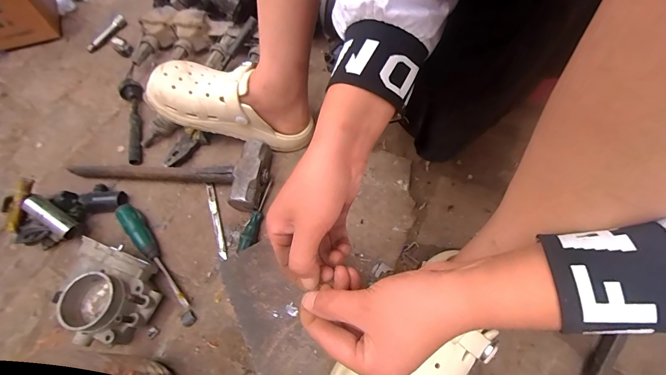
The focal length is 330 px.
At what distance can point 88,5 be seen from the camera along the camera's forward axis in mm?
785

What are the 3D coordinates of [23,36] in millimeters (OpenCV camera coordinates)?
(-654, -319, 693)

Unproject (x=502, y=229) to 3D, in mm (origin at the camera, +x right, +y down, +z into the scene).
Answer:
(141, 35, 272)

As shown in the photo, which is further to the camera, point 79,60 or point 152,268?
point 79,60

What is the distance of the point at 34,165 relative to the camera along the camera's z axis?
55.3 cm

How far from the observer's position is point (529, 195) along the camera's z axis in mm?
238

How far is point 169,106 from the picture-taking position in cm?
48.0

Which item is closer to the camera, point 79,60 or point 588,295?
point 588,295

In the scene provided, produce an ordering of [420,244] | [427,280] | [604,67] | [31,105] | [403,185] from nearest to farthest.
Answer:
[604,67], [427,280], [420,244], [403,185], [31,105]

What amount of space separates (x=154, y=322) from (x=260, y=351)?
6.57 inches

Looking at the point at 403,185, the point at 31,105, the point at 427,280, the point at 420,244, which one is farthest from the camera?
the point at 31,105

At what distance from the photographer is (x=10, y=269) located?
0.474m

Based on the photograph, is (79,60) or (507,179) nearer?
(507,179)

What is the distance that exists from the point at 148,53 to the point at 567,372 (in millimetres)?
838

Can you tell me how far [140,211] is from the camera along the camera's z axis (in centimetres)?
51.3

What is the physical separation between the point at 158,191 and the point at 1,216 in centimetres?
24.3

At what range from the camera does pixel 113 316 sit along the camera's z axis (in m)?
0.387

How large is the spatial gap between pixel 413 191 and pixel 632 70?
1.191 feet

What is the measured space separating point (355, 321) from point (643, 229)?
177 millimetres

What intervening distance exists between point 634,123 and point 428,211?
0.336 m

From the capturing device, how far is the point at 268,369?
34.4cm

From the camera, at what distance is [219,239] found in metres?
0.478

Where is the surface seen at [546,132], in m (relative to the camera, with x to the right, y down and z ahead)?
(0.143, -0.037, 0.220)
